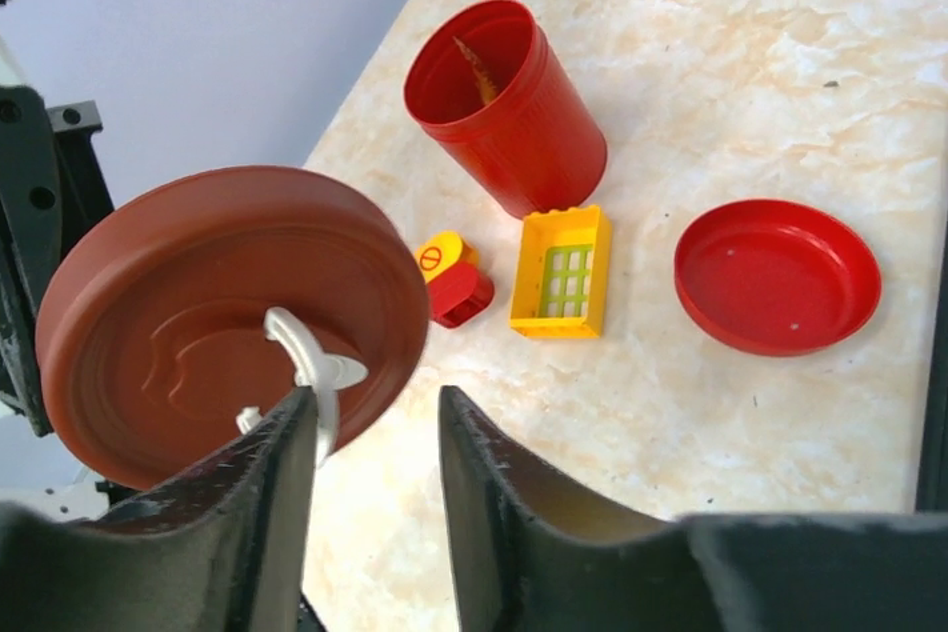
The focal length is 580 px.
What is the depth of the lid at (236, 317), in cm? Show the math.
Real size ~ 10.1 cm
Edges: (39, 358), (421, 279)
Apparent size = sqrt((421 - 39)**2 + (358 - 279)**2) = 390 px
Depth = focal length * real size / apparent size = 580 * 10.1 / 390 = 15.0 cm
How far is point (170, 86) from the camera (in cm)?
66.8
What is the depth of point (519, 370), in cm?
47.6
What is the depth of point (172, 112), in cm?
68.4
